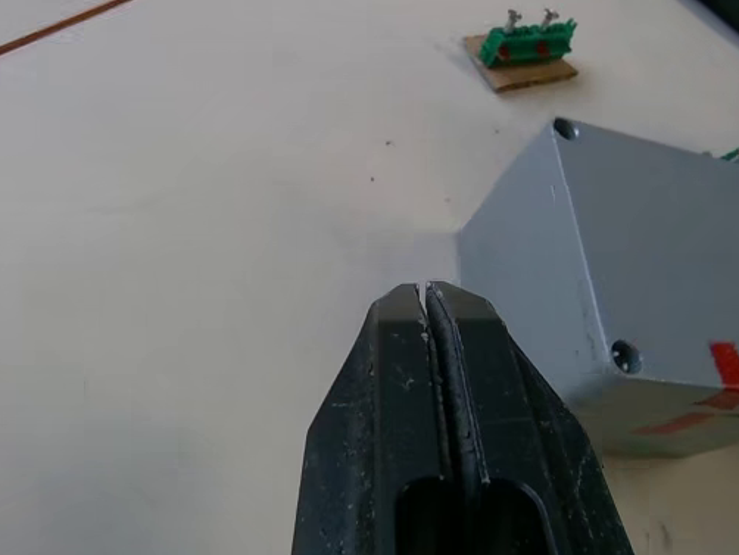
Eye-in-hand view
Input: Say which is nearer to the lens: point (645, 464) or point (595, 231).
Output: Point (595, 231)
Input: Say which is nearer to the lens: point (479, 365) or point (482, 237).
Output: Point (479, 365)
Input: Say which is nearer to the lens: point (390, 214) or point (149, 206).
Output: Point (149, 206)
